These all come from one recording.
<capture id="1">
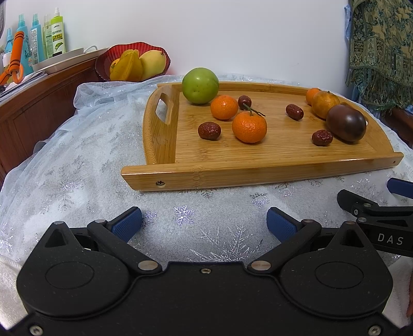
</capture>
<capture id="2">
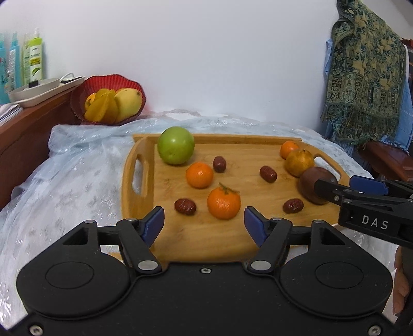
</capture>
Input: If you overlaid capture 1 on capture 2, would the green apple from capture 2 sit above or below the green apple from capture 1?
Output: Below
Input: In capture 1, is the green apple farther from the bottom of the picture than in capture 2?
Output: Yes
